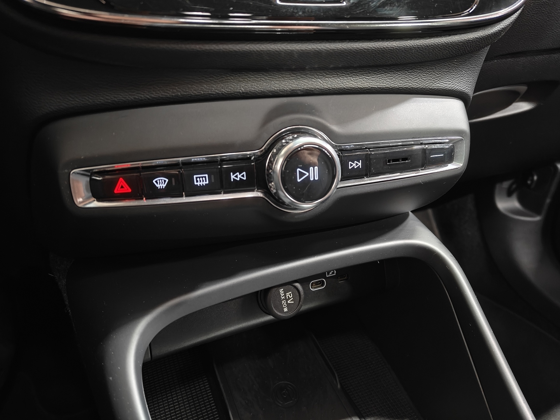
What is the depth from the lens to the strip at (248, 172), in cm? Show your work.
Edges: (74, 169), (450, 169)
True size parallel to the image plane ≈ 22.1 cm
Apparent size = 450 - 74 = 376 px
Focal length ≈ 390 px
Depth = focal length × true size / apparent size = 390 × 22.1 / 376 = 22.9 cm
